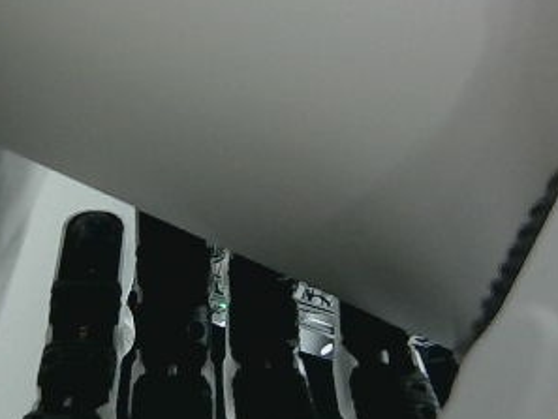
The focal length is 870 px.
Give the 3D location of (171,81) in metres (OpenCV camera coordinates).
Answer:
(-0.016, -0.019, 0.130)

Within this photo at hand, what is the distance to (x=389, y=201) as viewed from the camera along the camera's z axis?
12.1cm

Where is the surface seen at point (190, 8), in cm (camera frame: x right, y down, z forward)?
(-1.3, -3.0, 12.9)

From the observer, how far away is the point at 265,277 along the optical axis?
171 millimetres

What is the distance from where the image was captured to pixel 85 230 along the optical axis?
177mm

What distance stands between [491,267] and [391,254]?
0.014 meters

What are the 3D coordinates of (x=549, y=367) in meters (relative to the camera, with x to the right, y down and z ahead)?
(0.023, 0.013, 0.076)

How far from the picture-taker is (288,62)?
0.123 m

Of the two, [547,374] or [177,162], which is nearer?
[547,374]

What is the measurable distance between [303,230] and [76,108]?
0.139 ft

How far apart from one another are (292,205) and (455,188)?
0.080 ft

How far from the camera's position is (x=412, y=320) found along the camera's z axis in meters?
0.133

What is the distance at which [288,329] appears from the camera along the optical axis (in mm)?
164

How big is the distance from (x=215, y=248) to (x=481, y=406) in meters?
0.109

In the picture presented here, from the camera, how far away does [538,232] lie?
85 mm

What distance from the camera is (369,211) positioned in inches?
4.83

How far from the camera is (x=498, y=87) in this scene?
0.114 metres

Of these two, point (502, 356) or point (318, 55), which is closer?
point (502, 356)

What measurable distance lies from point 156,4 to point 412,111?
0.043m

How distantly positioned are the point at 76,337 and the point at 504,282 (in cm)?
9.1
